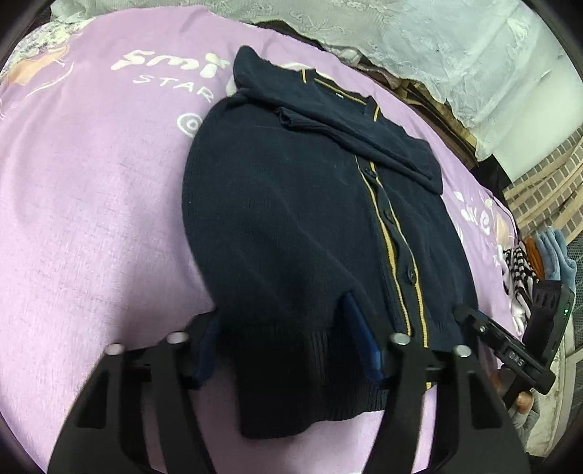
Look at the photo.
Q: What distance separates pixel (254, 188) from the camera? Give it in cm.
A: 12.9 cm
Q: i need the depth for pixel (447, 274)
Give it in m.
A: 0.188 m
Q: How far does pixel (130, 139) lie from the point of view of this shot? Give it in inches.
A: 4.3 in
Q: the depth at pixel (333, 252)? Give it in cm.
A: 13.5 cm
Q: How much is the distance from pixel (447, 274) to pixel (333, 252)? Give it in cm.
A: 15.1 cm
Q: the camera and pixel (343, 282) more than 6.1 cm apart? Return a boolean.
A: true
